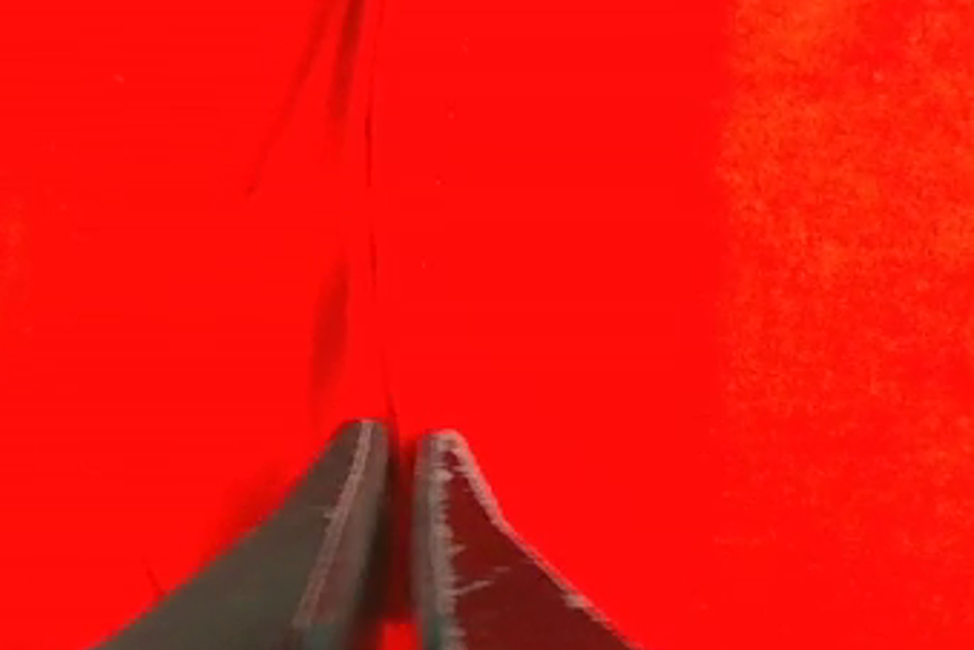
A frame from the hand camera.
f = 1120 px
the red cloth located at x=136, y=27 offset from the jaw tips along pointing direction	0.06 m.
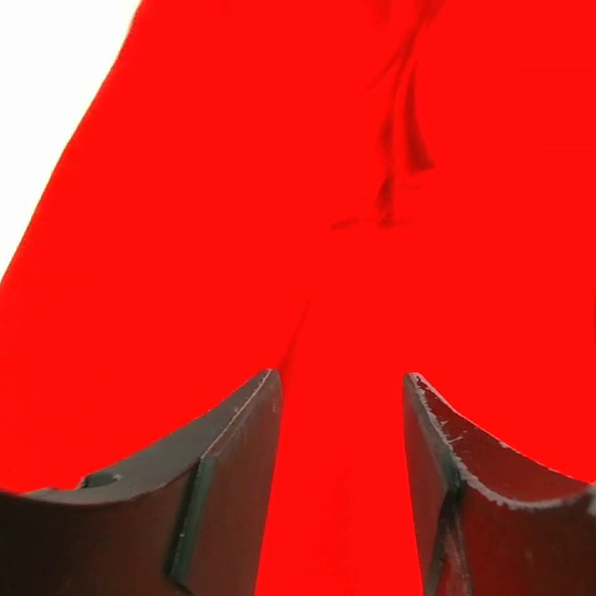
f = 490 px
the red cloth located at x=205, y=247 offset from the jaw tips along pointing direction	0.09 m.
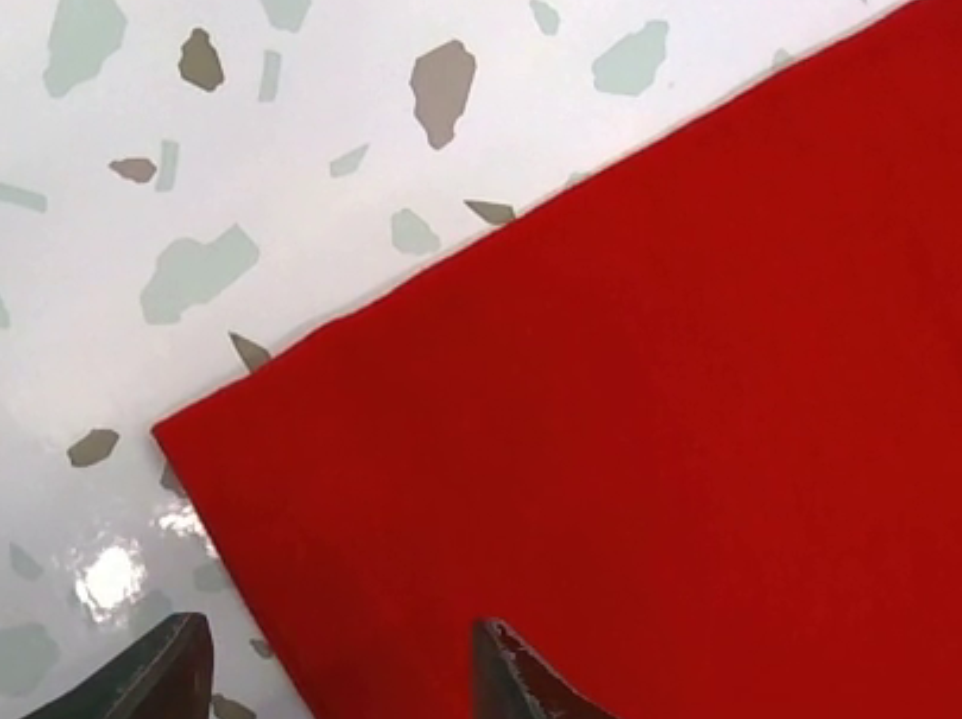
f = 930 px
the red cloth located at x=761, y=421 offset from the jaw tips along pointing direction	0.06 m.
